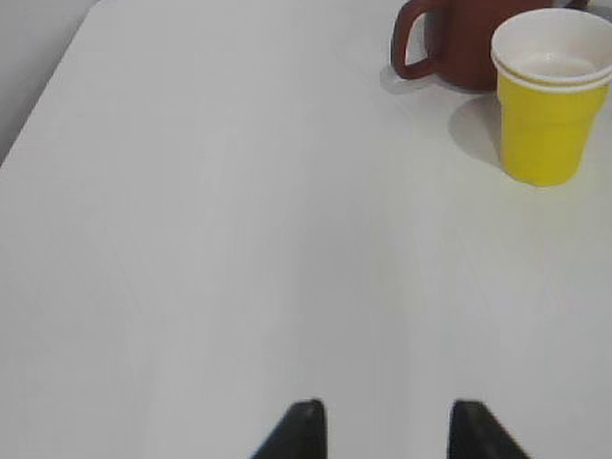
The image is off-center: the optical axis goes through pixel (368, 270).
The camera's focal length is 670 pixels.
**Give three numbers, x, y, z, in m: the position of the cup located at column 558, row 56 relative to the camera, with axes x right, y down, z forward.**
(0.113, -0.128, 0.404)

